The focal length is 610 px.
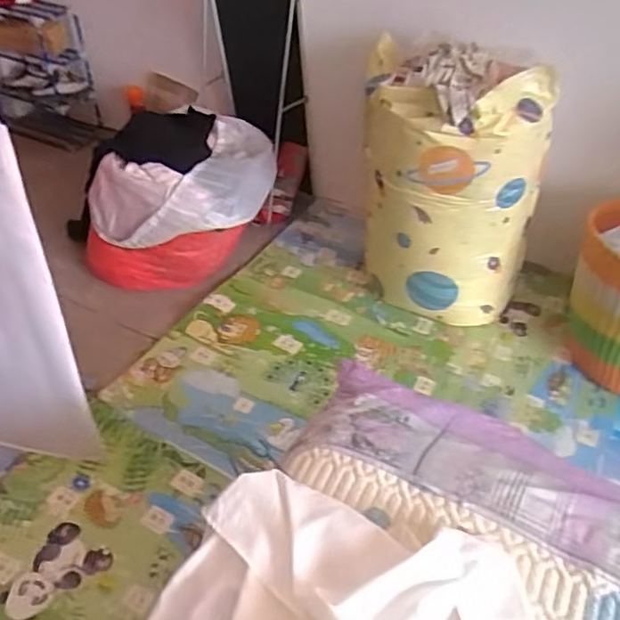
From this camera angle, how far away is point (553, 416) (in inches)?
60.23

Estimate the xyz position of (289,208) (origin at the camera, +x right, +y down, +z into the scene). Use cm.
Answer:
(-7.2, -35.0, 208.0)

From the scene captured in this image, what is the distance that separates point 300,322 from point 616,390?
2.807ft

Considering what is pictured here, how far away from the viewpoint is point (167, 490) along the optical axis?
1.371 meters

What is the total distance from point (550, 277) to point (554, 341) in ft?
1.066

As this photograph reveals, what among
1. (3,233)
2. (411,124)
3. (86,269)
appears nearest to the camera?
(3,233)

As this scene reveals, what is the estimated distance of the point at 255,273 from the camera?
1.883 metres

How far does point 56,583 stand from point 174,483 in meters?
0.301

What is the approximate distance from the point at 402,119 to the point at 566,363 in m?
0.809

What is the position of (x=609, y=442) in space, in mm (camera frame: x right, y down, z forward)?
(738, 326, 1492)

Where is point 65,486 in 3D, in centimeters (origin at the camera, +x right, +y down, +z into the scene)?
(-55.0, 39.8, 136.4)

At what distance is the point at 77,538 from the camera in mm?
1273

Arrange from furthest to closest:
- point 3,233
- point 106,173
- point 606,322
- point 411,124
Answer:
point 106,173 > point 606,322 > point 411,124 > point 3,233

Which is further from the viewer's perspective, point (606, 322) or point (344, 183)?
point (344, 183)

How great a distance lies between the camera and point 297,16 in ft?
5.855

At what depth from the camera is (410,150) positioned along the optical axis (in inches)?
56.09

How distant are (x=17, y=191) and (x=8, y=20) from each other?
1.818m

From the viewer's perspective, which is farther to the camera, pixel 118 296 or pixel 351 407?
pixel 118 296

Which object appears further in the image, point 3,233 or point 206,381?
point 206,381

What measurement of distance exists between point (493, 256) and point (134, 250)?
996 mm

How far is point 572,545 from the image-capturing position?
81.5cm

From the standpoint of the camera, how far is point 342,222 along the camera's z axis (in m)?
2.043

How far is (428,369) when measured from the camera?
1.622 meters
